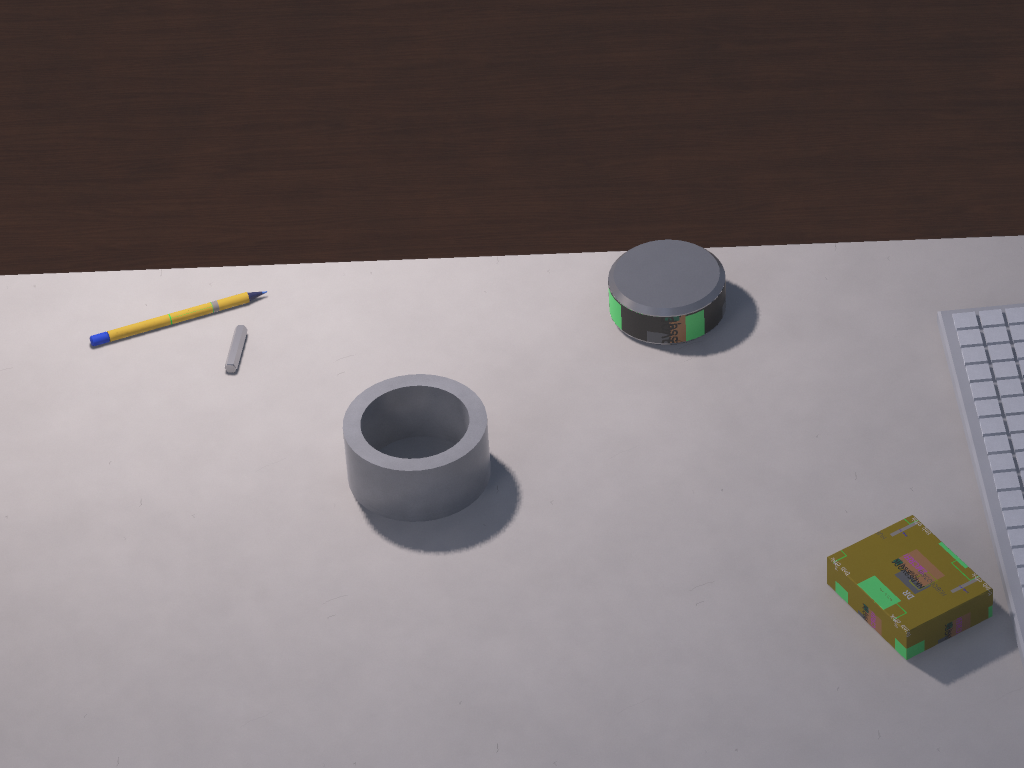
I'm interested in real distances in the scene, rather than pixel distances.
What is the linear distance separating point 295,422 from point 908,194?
1.475m

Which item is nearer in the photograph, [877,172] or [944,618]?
[944,618]

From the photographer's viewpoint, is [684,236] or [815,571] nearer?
[815,571]

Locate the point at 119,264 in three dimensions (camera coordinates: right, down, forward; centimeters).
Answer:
(-39.7, -12.1, 448.9)

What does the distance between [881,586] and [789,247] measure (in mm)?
393

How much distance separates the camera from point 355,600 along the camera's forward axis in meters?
3.024

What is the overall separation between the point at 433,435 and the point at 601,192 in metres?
1.422

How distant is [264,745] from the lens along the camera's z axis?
2925 millimetres

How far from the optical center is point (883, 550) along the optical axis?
299.7cm

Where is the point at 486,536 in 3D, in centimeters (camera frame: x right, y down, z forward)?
(-1.8, 10.5, 306.5)

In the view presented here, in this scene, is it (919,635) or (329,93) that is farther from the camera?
(329,93)

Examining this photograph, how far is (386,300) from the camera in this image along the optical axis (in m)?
3.259

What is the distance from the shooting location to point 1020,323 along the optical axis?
10.438ft

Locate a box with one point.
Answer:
[909,587]

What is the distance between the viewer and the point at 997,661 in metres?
2.950

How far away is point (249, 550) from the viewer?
3.066m

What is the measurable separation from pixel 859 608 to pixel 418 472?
0.317 m

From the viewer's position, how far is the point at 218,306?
3.254m
